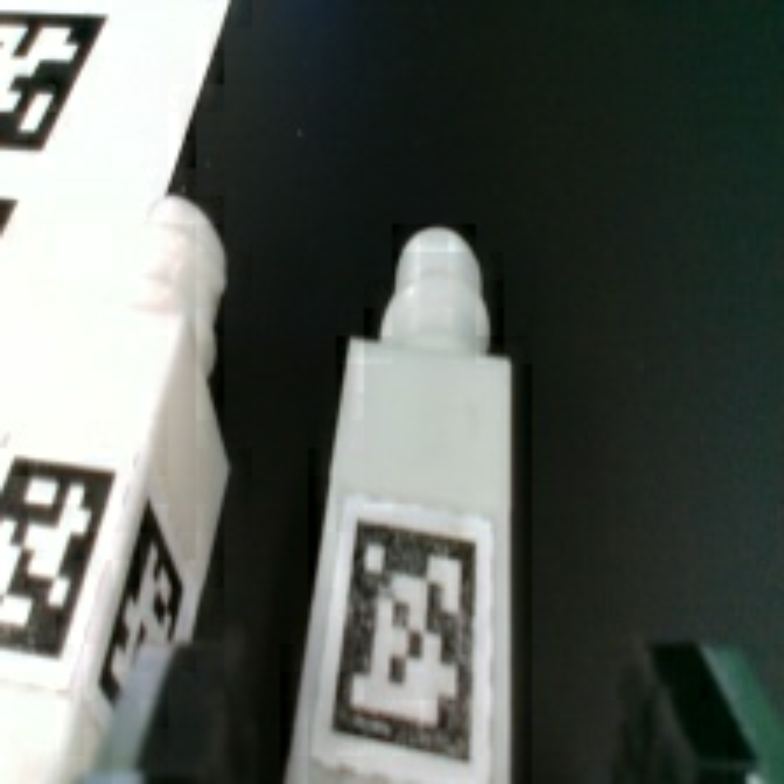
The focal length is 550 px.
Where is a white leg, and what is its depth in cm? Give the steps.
Location: (428, 526)
Opposite edges: (325, 503), (511, 512)
Span in pixels = sqrt((511 - 325)^2 + (512 - 503)^2) = 186 px
Real span ≈ 3.0 cm
Depth = focal length * real span / span in pixels = 550 * 3.0 / 186 = 8.9 cm
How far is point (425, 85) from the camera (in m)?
0.184
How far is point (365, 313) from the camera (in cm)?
14.7
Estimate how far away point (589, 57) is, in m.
0.187
